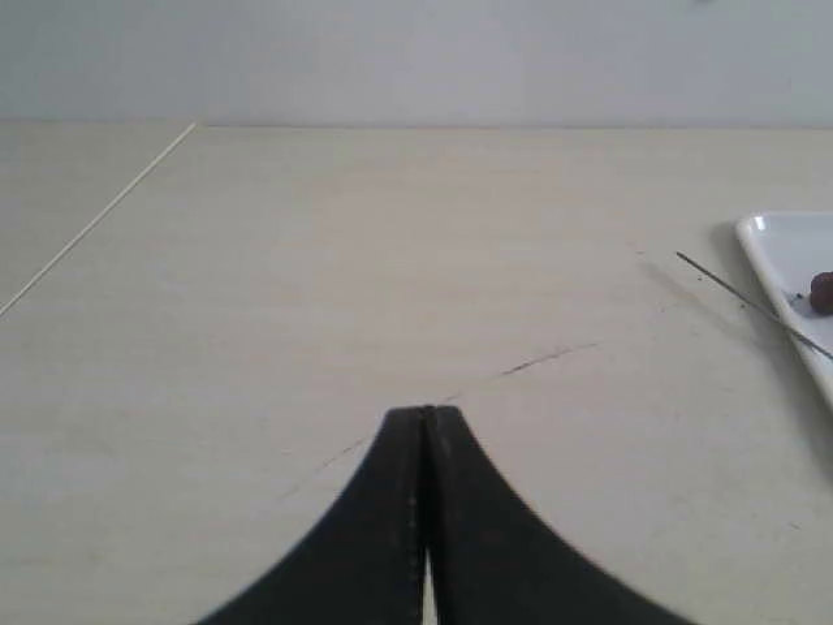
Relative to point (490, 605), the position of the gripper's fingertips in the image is higher.
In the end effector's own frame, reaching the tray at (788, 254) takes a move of 10in right, 3in down and 13in forward.
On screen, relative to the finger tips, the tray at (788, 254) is higher.
